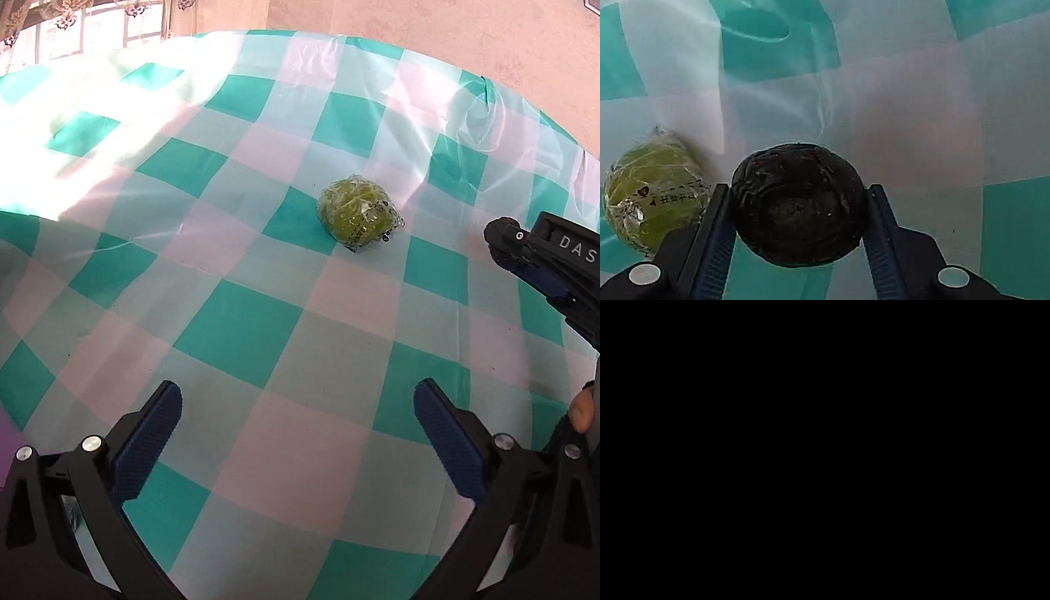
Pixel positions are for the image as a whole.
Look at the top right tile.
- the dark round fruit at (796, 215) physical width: 0.04 m
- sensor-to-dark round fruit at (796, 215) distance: 0.11 m
